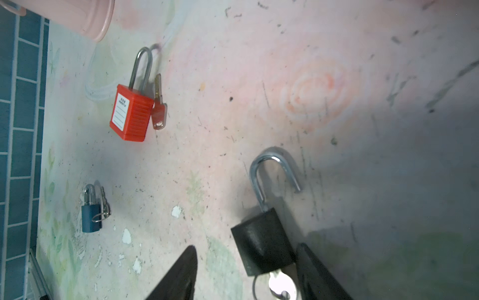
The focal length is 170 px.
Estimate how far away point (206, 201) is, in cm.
13.6
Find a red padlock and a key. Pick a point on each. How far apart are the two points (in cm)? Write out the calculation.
Red padlock: at (133, 105), depth ≈ 16.2 cm
Key: at (158, 110), depth ≈ 16.9 cm
Offset across the image ≈ 2.1 cm
Depth offset = 16.9 - 16.2 = 0.7 cm
Straight-line distance = √(offset across the image² + depth offset²) = √(2.1² + 0.7²) = 2.2 cm
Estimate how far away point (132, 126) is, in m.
0.170
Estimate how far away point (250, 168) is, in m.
0.113
